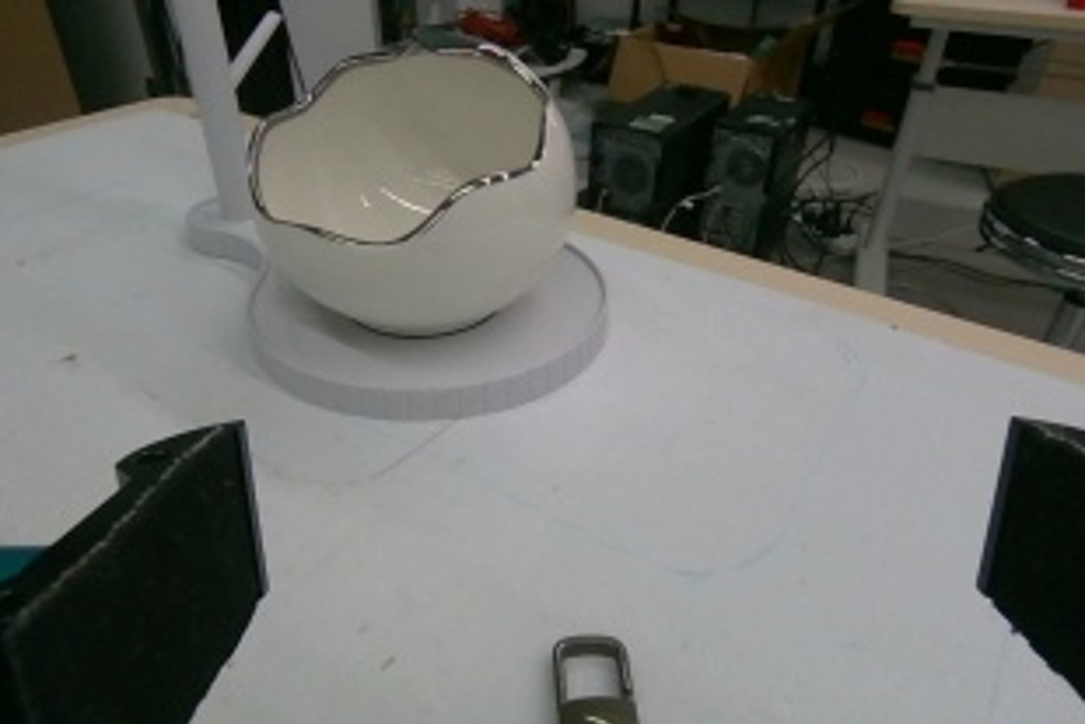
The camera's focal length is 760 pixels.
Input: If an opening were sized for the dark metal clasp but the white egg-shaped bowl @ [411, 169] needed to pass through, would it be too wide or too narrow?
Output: too narrow
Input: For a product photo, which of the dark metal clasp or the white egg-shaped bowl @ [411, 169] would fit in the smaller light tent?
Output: the dark metal clasp
